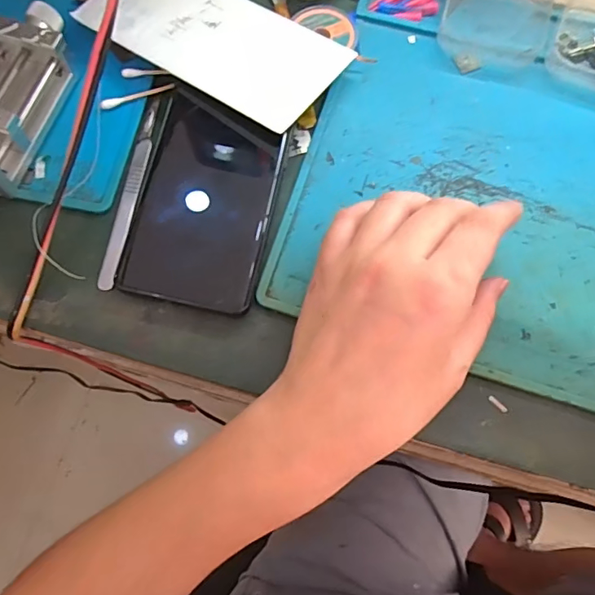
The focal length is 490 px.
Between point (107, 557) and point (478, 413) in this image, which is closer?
point (107, 557)

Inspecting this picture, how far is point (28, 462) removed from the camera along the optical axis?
1032mm

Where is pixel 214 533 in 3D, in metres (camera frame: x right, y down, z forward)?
(-0.036, 0.103, 0.210)

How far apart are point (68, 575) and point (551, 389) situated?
0.257 m

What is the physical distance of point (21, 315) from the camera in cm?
25.8

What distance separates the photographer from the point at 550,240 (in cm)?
28.6

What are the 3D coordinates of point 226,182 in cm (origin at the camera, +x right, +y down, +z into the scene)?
(-4.4, -7.0, 29.6)

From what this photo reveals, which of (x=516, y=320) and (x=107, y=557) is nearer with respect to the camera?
(x=107, y=557)

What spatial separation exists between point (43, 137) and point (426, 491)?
1.343 feet

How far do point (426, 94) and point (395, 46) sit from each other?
41mm

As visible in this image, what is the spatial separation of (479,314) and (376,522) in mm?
276

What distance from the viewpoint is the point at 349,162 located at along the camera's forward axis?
0.297 meters

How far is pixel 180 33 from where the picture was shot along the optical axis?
29.6 centimetres

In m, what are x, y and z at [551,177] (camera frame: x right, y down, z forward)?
(0.148, -0.070, 0.296)

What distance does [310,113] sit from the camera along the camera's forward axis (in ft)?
1.005

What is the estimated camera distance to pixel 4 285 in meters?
0.269

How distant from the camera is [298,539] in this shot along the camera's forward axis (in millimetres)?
450

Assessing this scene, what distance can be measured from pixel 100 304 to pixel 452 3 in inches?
11.63

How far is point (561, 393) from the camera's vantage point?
260 mm

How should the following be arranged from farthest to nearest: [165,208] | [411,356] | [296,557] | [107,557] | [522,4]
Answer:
[296,557] → [522,4] → [165,208] → [107,557] → [411,356]

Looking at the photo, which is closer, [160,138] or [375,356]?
[375,356]

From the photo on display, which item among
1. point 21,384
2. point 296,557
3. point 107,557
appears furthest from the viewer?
point 21,384

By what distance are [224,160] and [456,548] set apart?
1.297 ft
